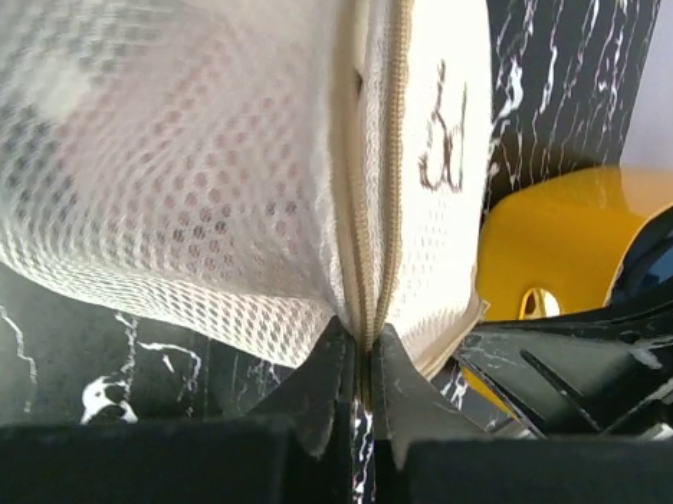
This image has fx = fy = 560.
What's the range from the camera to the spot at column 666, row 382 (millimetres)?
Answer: 226
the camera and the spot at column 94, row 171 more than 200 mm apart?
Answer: no
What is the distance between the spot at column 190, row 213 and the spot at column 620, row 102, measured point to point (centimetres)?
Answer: 55.7
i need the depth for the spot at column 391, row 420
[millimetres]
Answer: 81
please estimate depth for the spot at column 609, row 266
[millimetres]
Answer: 351
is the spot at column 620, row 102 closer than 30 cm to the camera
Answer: no
